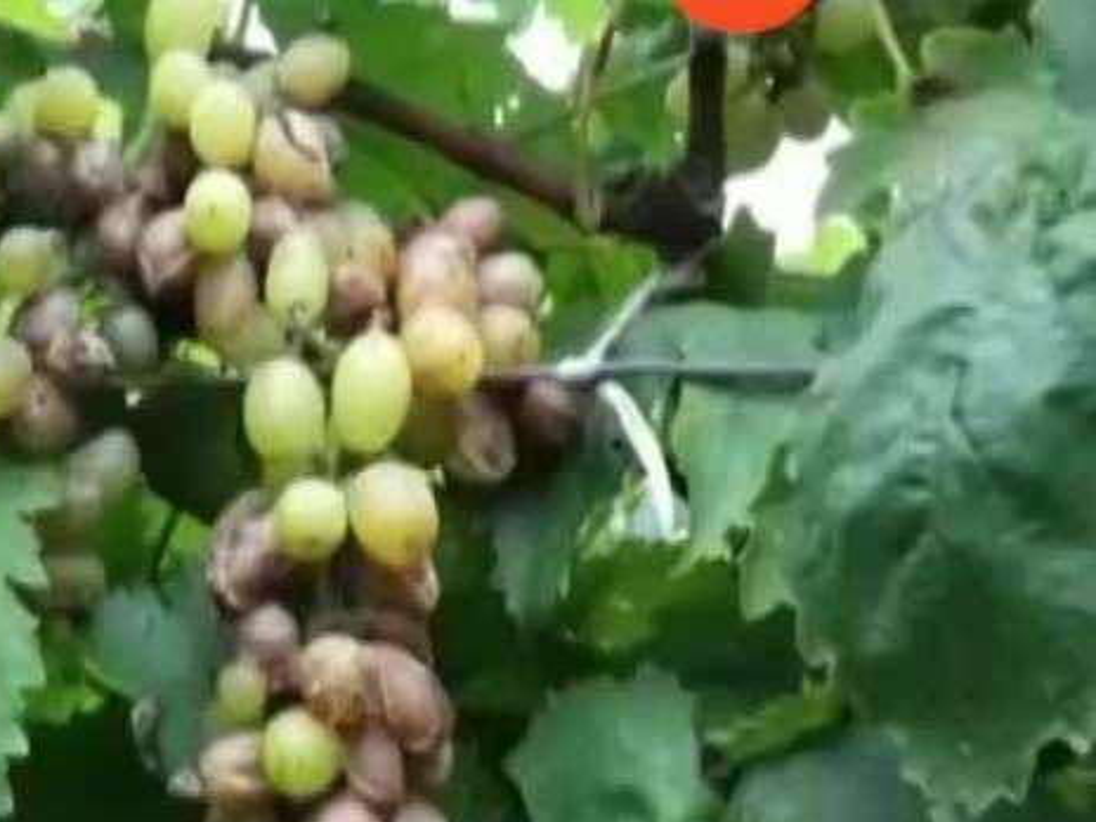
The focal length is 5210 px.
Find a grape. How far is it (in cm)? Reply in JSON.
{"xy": [372, 393], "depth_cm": 93.8}
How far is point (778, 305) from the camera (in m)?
0.997
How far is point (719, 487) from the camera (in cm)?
94.3
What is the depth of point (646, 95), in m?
1.096
